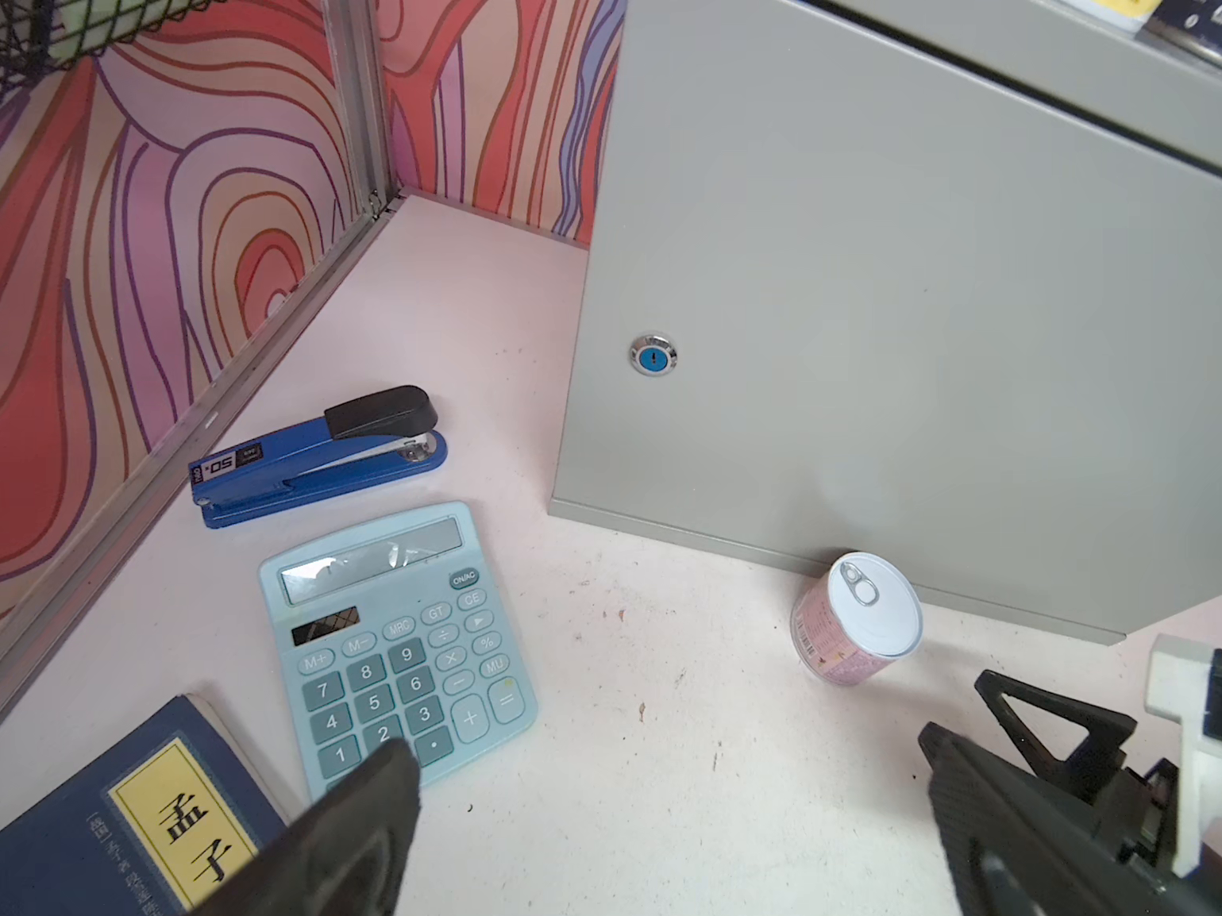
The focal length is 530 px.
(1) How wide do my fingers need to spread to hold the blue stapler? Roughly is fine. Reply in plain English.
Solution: My estimate is 5 centimetres.
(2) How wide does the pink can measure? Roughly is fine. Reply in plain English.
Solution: My estimate is 9 centimetres.
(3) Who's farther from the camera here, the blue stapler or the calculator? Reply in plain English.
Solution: The blue stapler, by depth.
